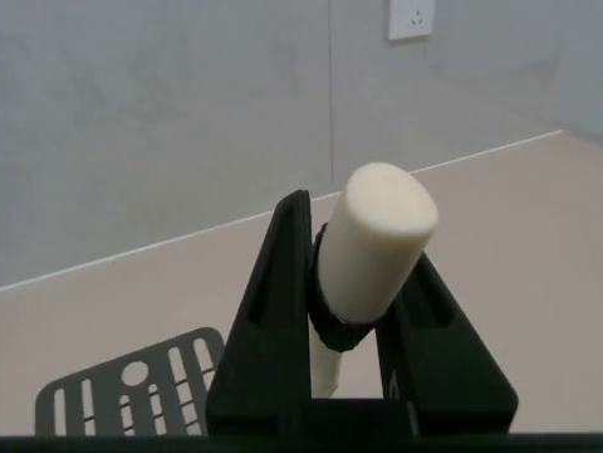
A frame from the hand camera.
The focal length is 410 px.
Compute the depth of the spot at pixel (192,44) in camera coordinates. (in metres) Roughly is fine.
0.49 m
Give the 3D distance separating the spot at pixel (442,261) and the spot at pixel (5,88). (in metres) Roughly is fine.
0.56 m
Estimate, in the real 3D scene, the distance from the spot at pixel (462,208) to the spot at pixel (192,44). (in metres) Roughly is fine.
0.45 m
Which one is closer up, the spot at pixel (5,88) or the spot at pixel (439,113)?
the spot at pixel (5,88)
